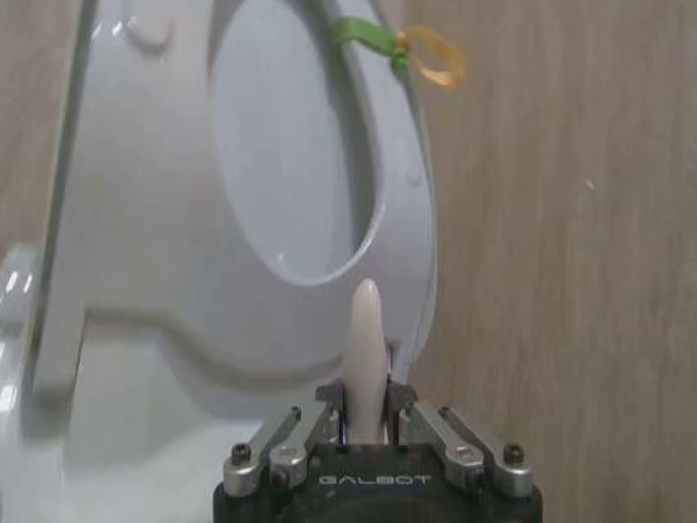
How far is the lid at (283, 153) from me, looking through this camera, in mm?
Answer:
457mm or so.
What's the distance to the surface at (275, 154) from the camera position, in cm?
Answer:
Close to 45.0cm.
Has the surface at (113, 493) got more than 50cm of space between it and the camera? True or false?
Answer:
false
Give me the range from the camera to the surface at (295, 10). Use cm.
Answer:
Looks like 49.0cm.
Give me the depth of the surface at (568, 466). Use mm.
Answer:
620mm, roughly.
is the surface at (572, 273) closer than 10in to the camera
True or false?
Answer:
false
